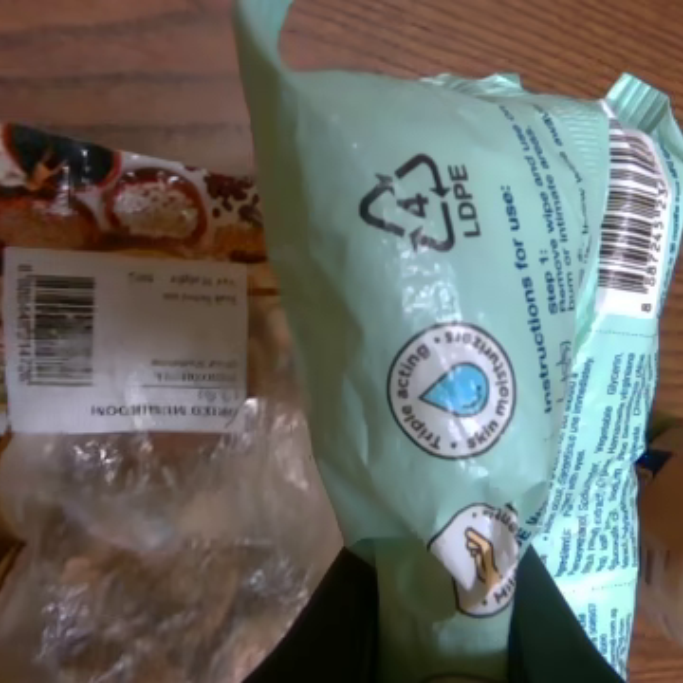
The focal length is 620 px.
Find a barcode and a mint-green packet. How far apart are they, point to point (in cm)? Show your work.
Barcode: at (59, 295), depth ≈ 13.7 cm
Mint-green packet: at (477, 200), depth ≈ 6.8 cm
Offset in the image plane ≈ 8.9 cm
Depth offset = 13.7 - 6.8 = 6.9 cm
Total distance = √(offset in the image plane² + depth offset²) = √(8.9² + 6.9²) = 11.3 cm
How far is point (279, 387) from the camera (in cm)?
15.4
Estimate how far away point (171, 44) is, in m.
0.169
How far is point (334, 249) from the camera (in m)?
0.065
